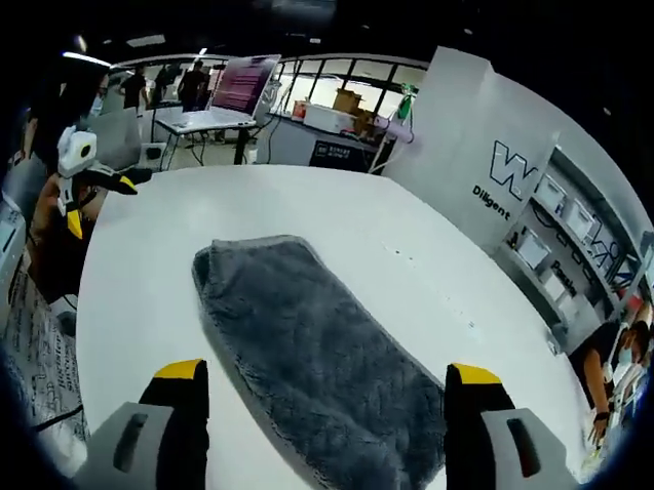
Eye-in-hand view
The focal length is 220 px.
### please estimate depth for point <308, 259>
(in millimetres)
approx. 283 millimetres

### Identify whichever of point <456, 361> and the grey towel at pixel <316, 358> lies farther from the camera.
point <456, 361>

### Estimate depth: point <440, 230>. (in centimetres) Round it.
approx. 74 centimetres

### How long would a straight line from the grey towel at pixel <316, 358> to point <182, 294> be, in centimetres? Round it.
approx. 18 centimetres

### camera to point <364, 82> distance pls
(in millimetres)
approx. 3230 millimetres

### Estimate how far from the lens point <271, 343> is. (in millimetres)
approx. 178 millimetres

